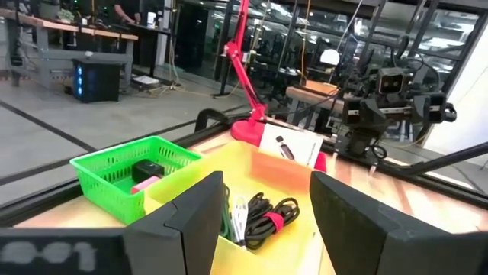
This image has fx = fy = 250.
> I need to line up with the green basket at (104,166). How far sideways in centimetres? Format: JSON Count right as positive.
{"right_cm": -21.5}
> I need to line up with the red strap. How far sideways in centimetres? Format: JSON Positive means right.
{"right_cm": 3.2}
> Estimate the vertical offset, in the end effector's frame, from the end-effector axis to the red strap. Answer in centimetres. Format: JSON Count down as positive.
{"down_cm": 16.6}
